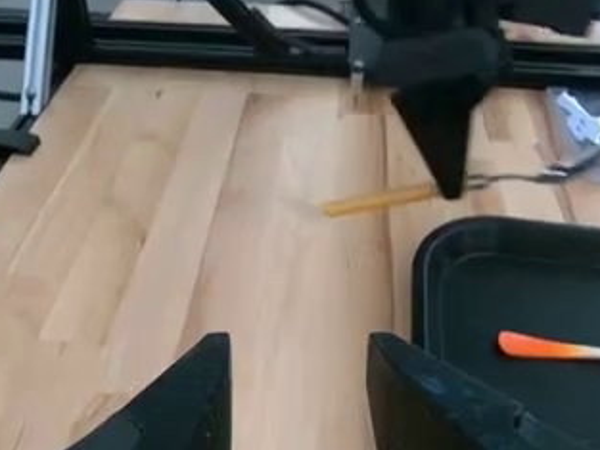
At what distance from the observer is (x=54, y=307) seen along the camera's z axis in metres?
0.403

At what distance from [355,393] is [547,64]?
46.2cm

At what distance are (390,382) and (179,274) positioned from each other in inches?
13.99

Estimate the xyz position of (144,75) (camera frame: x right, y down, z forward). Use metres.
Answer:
(-0.165, -0.157, 0.650)

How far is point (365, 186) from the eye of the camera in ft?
1.714

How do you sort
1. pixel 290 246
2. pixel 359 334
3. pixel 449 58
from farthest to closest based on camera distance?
1. pixel 290 246
2. pixel 359 334
3. pixel 449 58

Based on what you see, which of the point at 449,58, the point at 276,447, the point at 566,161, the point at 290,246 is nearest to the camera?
the point at 449,58

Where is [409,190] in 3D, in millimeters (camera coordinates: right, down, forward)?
(88, -28, 517)

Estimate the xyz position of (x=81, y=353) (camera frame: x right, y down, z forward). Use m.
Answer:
(-0.138, 0.081, 0.377)

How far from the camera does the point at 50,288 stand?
417mm

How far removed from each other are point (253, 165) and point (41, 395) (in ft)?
0.873

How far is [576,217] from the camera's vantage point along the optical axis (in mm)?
503

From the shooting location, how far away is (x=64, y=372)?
36.5 cm

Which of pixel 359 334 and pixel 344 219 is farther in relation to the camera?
pixel 344 219

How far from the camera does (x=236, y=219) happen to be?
1.582 feet

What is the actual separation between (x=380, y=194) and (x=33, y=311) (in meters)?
0.281

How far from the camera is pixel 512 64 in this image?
66.7cm

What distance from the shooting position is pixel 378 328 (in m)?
0.407

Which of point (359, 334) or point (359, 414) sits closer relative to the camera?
point (359, 414)

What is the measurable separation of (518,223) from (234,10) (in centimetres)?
35.8

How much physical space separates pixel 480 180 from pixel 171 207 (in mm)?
258

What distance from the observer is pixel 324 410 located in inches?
14.09
